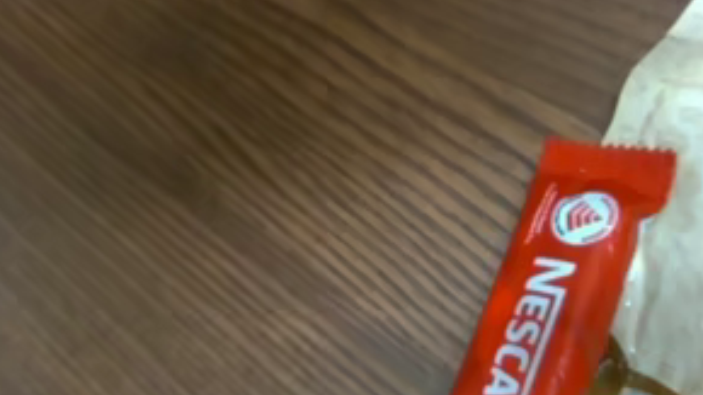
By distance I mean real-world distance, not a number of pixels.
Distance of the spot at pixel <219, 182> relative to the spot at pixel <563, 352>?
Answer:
116 mm
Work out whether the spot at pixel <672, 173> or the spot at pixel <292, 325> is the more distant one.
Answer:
the spot at pixel <292, 325>
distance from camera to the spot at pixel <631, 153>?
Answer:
191 mm
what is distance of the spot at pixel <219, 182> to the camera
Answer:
239 mm
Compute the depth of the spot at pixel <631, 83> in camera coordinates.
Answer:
206 mm
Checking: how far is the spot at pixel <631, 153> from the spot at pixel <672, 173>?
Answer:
11 mm
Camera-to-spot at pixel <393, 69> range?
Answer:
234 mm
